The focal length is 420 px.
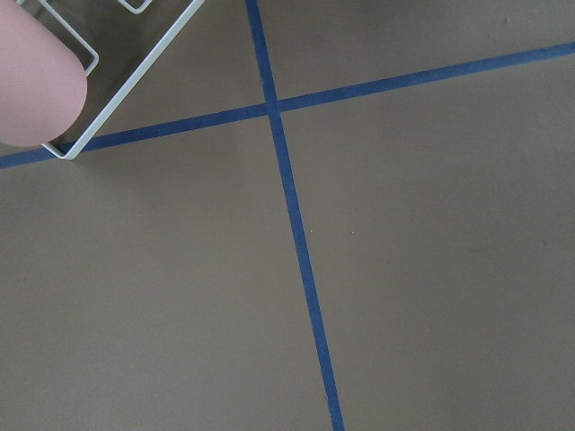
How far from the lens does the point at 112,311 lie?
0.351 m

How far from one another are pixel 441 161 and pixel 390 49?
0.334 feet

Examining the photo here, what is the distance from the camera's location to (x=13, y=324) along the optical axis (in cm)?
34.8

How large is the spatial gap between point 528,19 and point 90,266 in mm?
419

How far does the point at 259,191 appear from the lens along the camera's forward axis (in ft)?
1.144

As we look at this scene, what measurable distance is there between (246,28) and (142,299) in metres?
0.240

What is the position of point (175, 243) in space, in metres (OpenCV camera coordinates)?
(-0.094, 0.022, 0.349)

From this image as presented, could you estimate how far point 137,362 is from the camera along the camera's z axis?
1.163 ft

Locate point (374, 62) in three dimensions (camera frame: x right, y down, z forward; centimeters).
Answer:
(7.1, -12.8, 34.5)

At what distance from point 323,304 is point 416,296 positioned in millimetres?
80

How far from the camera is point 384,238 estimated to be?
1.167ft

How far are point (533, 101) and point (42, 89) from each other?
0.369m

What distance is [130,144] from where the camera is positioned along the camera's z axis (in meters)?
0.342

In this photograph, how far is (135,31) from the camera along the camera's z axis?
1.097 feet

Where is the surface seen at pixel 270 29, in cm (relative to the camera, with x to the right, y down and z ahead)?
(-1.4, -15.4, 33.9)

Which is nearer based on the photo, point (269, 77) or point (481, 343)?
point (269, 77)

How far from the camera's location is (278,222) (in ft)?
1.152

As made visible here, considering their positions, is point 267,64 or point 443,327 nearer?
point 267,64

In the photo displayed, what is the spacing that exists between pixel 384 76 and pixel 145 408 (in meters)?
0.345

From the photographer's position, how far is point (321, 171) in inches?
13.76
